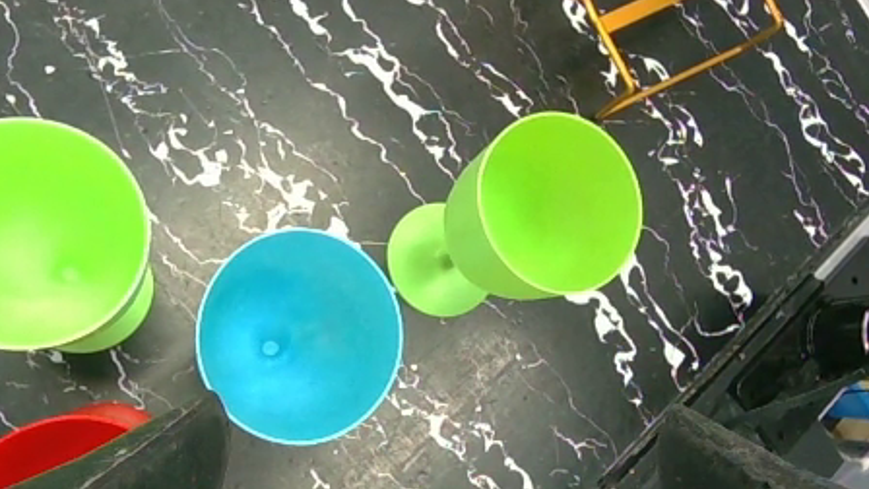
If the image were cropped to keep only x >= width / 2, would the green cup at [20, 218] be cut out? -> Yes.
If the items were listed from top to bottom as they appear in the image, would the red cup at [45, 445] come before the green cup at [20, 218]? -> No.
